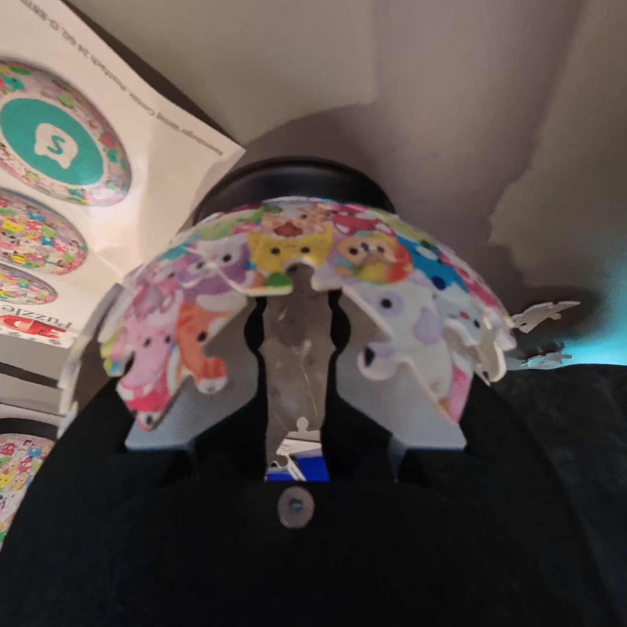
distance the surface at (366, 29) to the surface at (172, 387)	0.096 m
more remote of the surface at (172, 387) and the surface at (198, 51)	The surface at (198, 51)
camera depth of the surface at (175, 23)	0.069 m
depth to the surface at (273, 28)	0.072 m
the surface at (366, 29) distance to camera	0.074 m
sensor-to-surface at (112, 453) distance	0.060 m
